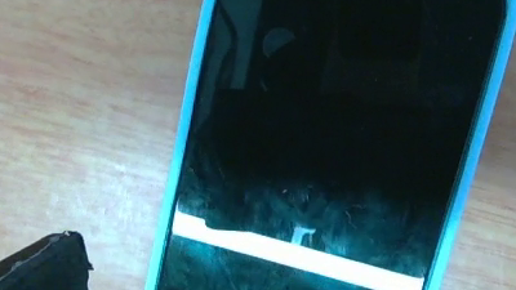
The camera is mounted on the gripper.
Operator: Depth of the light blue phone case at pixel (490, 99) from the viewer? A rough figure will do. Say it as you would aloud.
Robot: One hundred twenty-four millimetres
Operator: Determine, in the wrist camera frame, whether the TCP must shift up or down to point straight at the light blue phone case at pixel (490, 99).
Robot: Up
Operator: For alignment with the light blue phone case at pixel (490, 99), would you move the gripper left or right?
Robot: Right
